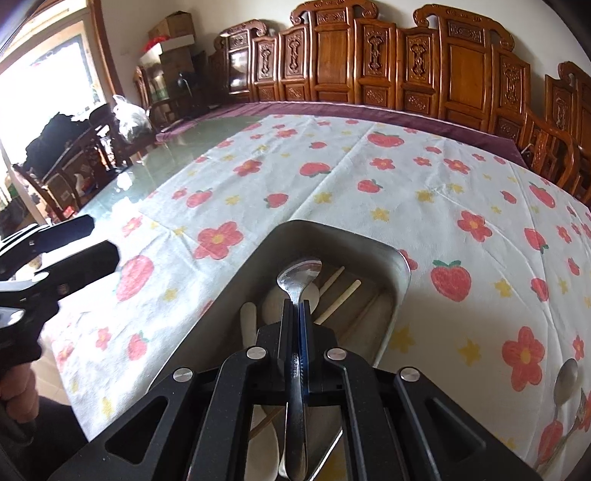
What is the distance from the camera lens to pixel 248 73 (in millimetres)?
1282

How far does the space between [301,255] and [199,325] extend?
0.388ft

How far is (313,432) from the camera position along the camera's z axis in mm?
130

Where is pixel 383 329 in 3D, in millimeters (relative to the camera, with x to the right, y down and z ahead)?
(75, 75, 180)

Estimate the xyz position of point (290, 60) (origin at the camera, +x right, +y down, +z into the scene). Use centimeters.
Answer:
(-2.9, -107.3, 109.9)

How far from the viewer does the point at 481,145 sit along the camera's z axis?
631mm

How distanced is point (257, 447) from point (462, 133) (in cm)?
110.8

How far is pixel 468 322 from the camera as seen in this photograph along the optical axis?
0.166m

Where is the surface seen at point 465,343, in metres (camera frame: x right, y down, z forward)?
(0.153, 0.090, 0.153)

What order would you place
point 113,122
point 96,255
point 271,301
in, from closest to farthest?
point 96,255 < point 271,301 < point 113,122

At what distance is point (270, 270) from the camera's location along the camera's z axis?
0.702ft

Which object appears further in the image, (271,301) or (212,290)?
(212,290)

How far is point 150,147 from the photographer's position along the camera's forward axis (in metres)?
1.415

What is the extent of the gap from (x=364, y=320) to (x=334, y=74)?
1287 mm

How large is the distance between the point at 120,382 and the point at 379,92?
1.345 metres

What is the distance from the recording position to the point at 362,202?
0.985ft

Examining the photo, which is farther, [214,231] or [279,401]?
[214,231]

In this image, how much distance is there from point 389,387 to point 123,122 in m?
2.043

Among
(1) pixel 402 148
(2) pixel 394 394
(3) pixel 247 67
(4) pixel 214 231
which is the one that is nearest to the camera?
(2) pixel 394 394

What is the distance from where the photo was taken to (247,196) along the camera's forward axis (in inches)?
13.72

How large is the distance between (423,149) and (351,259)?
34.5 cm

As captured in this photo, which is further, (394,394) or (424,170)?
(424,170)

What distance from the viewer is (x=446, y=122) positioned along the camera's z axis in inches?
31.82
